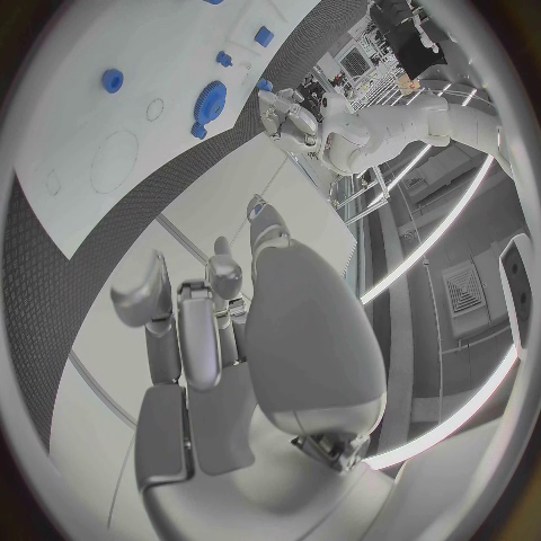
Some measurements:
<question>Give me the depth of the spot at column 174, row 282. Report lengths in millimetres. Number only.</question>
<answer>796</answer>
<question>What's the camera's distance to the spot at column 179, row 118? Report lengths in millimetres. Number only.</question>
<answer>161</answer>
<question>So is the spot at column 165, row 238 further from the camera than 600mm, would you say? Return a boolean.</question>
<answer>true</answer>
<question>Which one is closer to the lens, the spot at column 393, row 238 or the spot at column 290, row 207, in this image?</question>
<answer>spot at column 290, row 207</answer>
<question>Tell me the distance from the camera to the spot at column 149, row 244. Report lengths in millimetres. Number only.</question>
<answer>746</answer>
